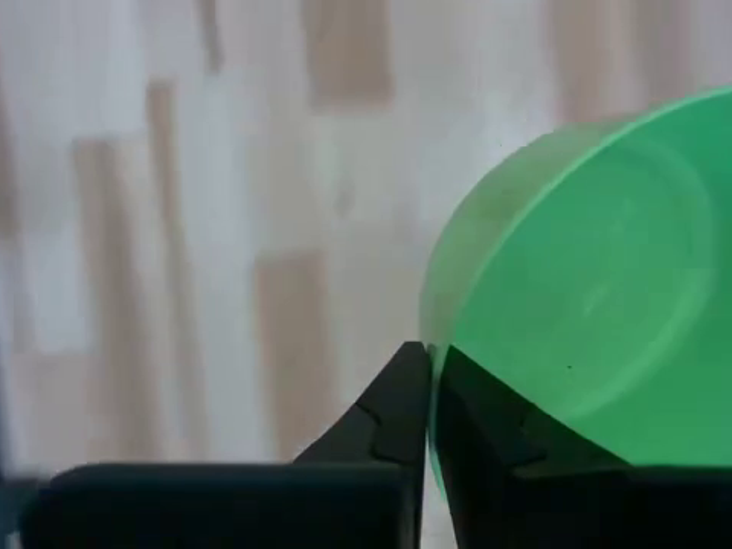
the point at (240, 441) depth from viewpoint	27 cm
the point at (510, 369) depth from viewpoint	14 cm
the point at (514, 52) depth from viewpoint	26 cm
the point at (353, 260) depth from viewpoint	26 cm
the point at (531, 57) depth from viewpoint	26 cm
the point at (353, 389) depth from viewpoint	27 cm
